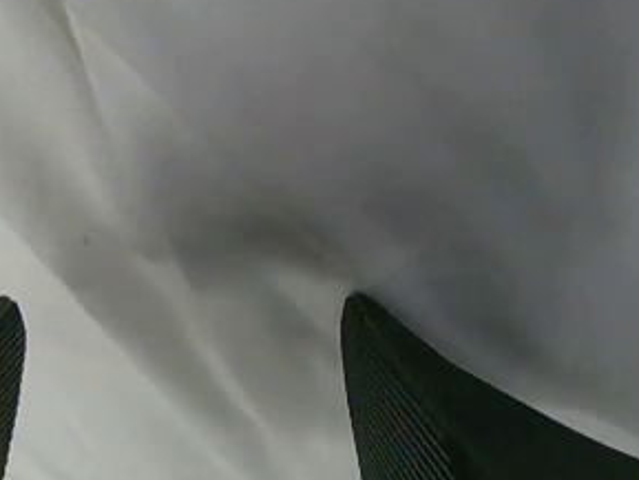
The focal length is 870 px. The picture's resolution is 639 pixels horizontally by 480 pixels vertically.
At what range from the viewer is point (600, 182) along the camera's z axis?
120 millimetres

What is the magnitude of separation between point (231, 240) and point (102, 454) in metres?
0.096

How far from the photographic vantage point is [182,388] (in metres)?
0.189

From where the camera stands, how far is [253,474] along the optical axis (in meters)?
0.201

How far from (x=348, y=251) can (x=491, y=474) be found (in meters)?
0.070

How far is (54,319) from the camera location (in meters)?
0.190

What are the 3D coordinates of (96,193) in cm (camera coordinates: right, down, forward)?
(-4.1, -0.9, 15.7)

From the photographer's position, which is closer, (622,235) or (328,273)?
(622,235)

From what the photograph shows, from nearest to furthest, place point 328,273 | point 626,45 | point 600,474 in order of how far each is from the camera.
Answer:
point 600,474, point 626,45, point 328,273

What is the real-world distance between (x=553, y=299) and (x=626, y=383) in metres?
0.019

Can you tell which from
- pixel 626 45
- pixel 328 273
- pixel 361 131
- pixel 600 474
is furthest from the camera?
pixel 328 273

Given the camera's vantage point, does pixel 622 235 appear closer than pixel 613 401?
Yes

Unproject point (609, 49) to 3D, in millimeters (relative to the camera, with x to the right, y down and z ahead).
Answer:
(34, -23, 107)

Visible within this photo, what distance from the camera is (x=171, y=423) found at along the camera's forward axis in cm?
20.1

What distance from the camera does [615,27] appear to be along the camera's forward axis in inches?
4.15

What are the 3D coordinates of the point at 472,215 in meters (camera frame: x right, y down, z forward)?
(0.022, -0.004, 0.131)

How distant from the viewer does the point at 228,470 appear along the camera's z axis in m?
0.204

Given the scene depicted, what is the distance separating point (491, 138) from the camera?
12.1cm

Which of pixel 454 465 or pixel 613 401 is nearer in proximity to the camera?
pixel 454 465

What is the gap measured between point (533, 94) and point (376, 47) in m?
0.021

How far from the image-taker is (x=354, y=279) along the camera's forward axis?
0.148 meters

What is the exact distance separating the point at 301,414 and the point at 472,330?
0.048m
